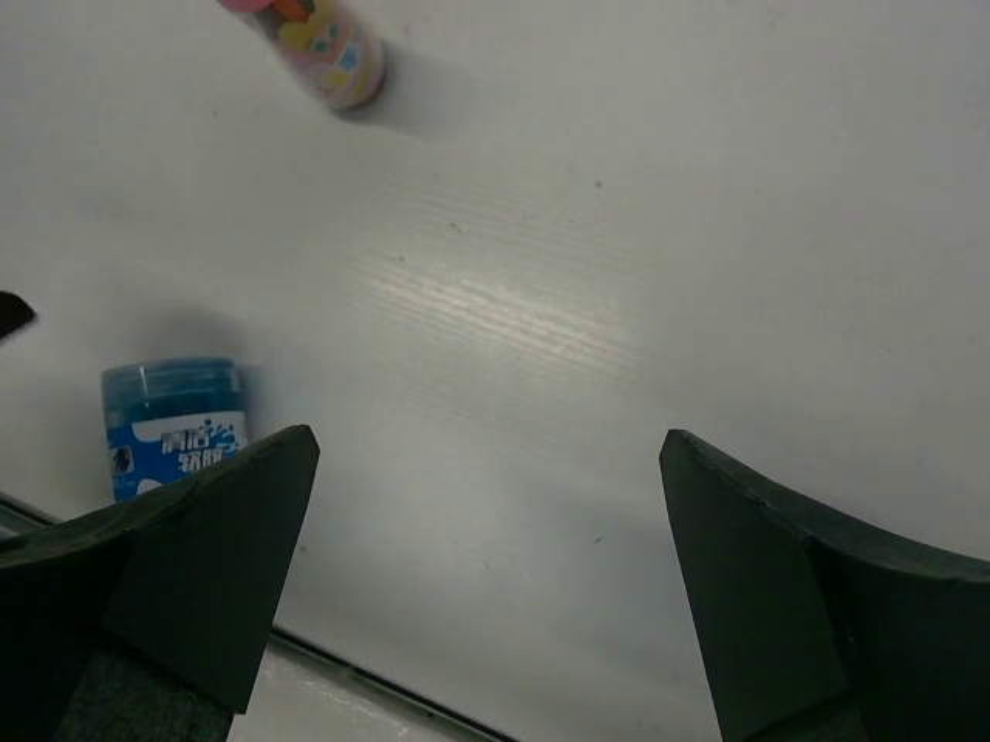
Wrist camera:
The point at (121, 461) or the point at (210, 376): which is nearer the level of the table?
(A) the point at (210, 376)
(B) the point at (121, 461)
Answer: A
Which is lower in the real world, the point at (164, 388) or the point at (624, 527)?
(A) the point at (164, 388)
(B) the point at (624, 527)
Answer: B
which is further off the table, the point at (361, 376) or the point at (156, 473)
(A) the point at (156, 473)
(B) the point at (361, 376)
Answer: A
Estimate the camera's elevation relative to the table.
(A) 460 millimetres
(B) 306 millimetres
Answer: B
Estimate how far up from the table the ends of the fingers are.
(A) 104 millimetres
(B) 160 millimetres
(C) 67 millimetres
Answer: B
